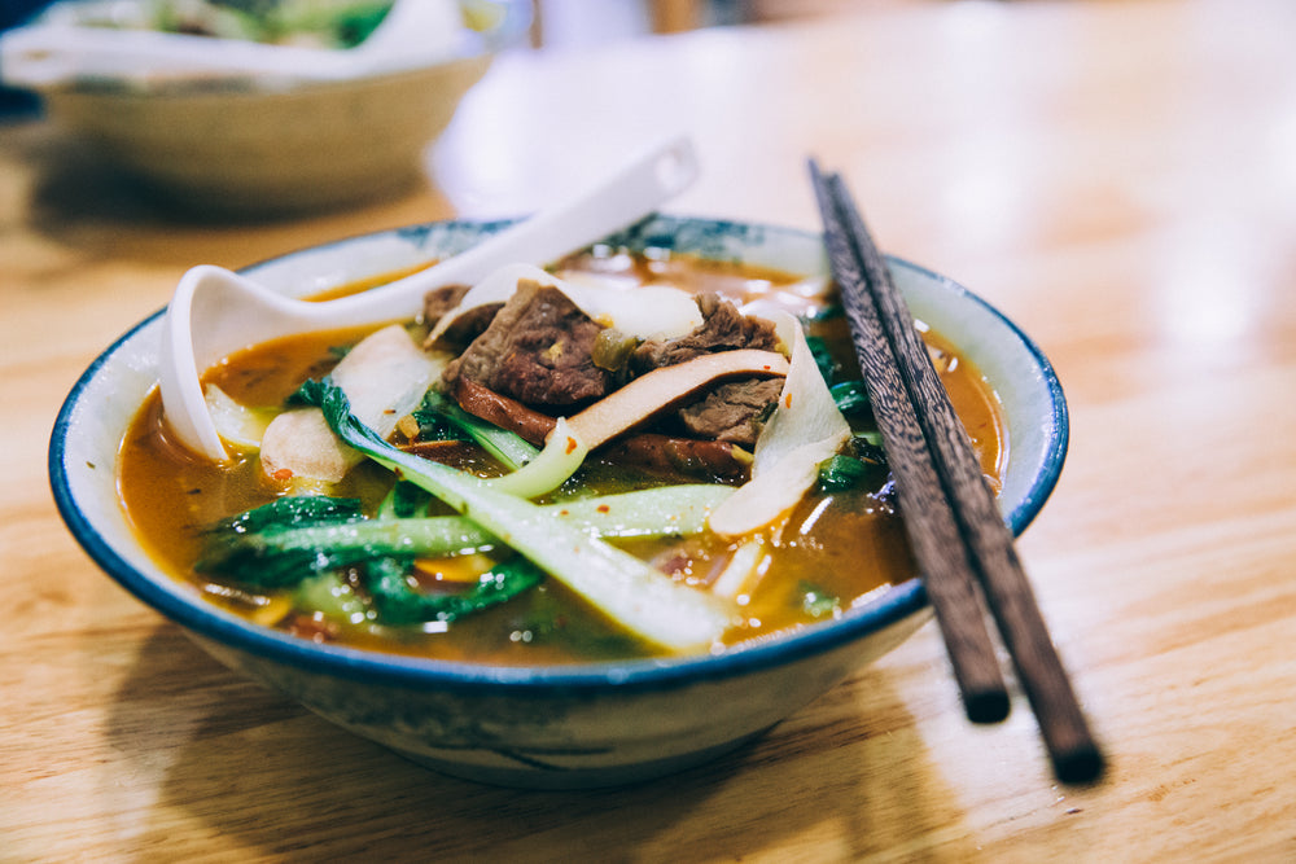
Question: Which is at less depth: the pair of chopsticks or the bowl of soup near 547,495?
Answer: the pair of chopsticks

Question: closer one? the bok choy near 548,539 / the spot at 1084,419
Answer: the bok choy near 548,539

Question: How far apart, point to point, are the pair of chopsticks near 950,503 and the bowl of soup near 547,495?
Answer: 0.089m

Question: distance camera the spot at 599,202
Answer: 0.361m

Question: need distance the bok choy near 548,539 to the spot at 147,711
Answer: 0.098m

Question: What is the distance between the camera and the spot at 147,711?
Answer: 0.248m

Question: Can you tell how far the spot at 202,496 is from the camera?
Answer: 0.257m

